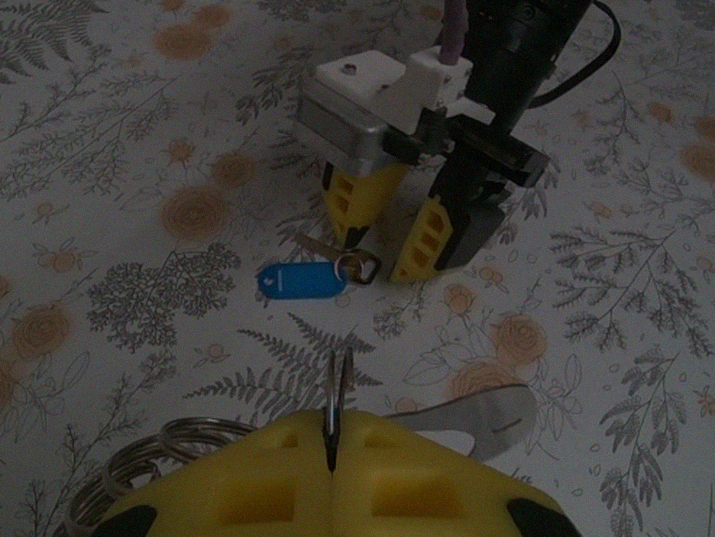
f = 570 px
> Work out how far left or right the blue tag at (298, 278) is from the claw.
left 1.5 cm
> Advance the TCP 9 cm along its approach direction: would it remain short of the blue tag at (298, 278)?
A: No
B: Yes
B
